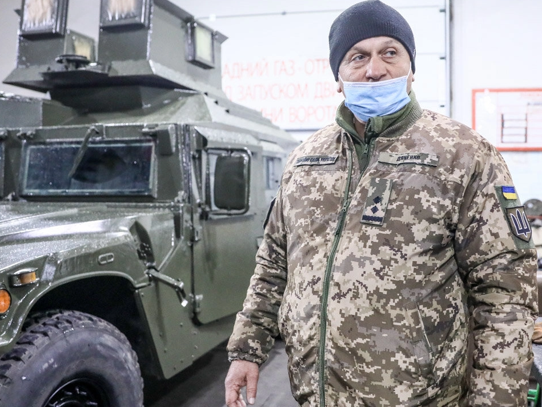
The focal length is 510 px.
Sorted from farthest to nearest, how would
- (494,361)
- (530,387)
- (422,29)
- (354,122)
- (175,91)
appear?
1. (422,29)
2. (175,91)
3. (530,387)
4. (354,122)
5. (494,361)

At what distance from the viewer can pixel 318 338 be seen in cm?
126

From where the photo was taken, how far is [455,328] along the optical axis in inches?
47.1

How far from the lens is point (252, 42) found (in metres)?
6.95

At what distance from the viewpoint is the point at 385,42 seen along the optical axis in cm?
135

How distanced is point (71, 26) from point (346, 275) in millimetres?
7880

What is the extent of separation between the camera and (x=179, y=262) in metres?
2.96

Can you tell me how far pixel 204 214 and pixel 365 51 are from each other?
6.36 feet

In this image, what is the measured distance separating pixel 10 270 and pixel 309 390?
131 centimetres

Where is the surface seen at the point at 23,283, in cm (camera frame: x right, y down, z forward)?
(-93, 30, 205)

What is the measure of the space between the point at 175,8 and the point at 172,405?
2.76 m

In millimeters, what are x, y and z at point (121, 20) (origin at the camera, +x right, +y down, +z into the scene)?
(-991, -1233, 3542)

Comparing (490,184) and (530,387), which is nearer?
(490,184)

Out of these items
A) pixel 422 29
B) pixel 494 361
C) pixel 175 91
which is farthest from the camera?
pixel 422 29

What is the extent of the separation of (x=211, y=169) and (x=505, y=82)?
4.66 m

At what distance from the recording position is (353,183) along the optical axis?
1306 mm

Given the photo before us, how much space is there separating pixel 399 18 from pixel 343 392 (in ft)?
3.32

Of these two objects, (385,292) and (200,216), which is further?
(200,216)

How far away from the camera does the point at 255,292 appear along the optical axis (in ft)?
4.98

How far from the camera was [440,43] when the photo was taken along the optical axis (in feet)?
20.5

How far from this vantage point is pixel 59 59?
11.3 feet

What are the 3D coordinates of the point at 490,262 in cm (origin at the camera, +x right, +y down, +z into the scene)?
(52, 14, 113)

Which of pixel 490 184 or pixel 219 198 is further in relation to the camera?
pixel 219 198
